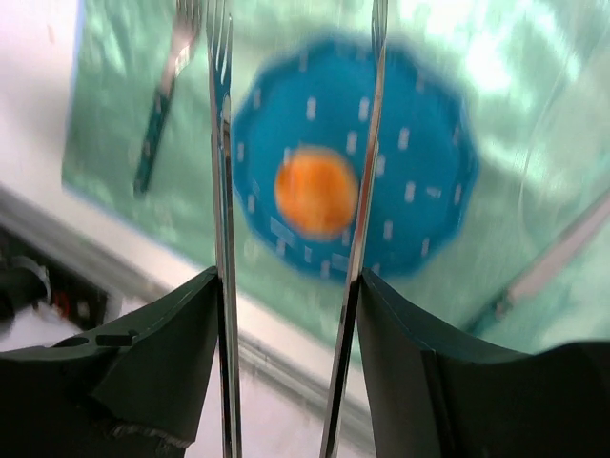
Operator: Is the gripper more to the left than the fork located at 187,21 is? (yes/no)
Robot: No
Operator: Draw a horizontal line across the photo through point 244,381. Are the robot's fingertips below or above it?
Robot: Above
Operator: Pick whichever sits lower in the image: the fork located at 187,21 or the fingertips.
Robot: The fingertips
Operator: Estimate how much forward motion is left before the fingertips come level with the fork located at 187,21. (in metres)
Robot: 0.246 metres
